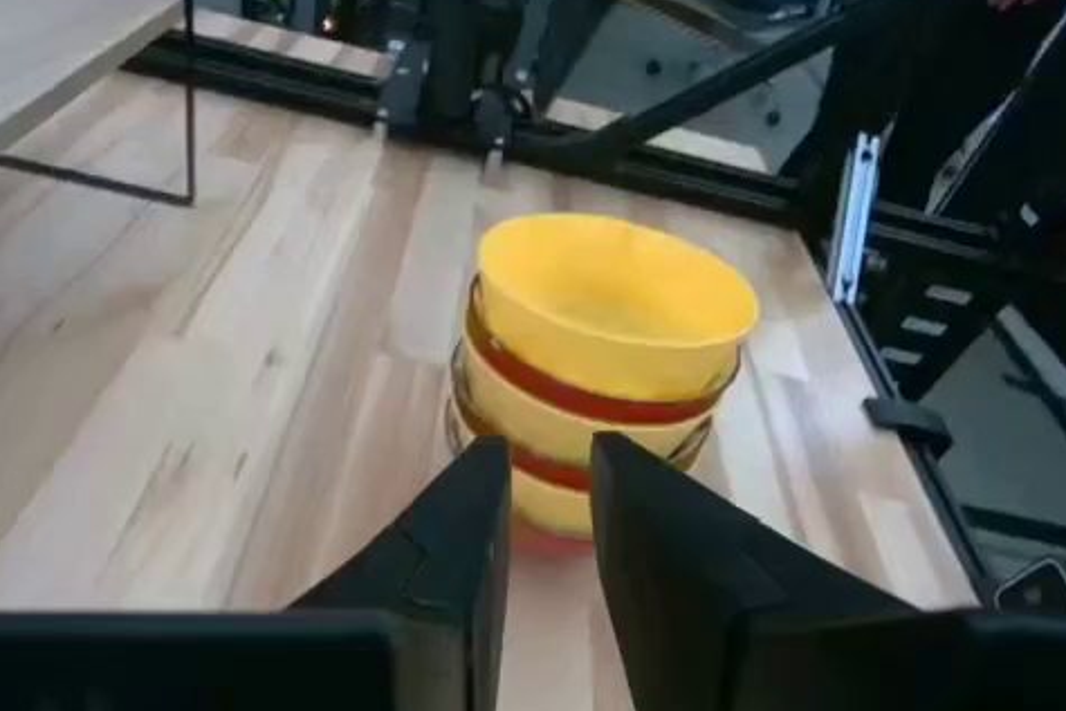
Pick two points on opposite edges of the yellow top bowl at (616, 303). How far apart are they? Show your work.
Real size ≈ 10.3 cm
Opposite edges: (478, 267), (736, 344)
Size in pixels = √((736 − 478)² + (344 − 267)²) = 269 px
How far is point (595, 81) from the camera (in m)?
3.19
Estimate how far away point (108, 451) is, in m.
0.35
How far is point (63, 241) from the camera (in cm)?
46.1
